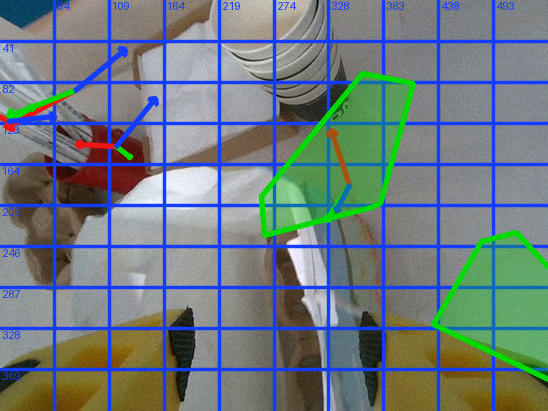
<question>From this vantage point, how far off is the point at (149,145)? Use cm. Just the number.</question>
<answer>48</answer>
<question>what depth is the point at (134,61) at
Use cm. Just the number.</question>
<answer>51</answer>
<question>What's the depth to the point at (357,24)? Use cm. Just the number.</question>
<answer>42</answer>
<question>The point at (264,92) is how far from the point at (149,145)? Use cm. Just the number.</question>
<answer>18</answer>
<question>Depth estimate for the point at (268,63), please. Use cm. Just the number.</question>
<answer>27</answer>
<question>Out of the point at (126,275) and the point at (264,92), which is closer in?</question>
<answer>point at (126,275)</answer>
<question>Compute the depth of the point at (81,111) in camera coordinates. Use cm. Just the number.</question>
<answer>64</answer>
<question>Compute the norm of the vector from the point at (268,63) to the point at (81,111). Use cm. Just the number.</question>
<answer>52</answer>
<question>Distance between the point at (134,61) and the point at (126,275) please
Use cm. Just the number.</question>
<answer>41</answer>
